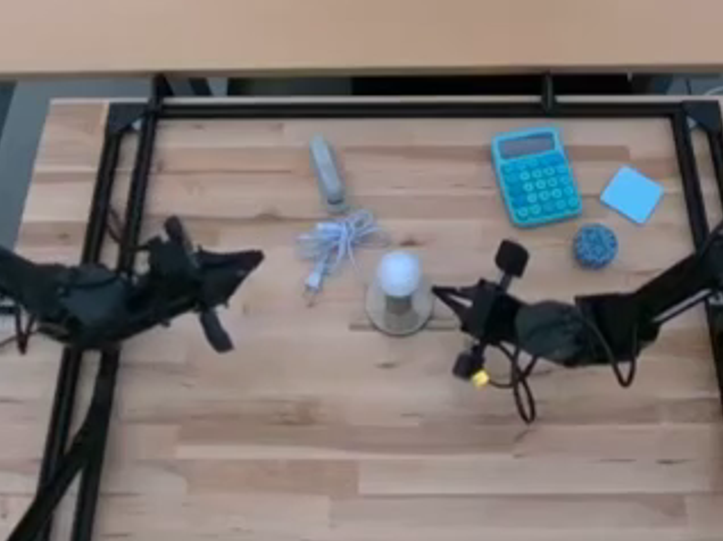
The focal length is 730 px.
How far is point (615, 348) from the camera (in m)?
0.842
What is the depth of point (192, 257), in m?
0.893
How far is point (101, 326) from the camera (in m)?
0.796
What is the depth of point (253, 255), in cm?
89.4
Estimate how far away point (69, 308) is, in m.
0.768
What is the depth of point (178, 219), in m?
0.896
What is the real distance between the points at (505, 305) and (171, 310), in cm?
39.6
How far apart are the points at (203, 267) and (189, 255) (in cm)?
2.7
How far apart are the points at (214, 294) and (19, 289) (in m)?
0.220
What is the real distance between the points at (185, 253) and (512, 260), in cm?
40.5
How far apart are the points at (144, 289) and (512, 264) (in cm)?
44.7
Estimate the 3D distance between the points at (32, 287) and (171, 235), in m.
0.164
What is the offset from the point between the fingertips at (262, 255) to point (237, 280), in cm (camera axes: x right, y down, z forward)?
-3.0, 3.0, -0.7
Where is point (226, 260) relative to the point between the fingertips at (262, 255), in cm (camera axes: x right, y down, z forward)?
-4.1, 0.5, -1.6
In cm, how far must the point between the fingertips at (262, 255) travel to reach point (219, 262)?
5.3
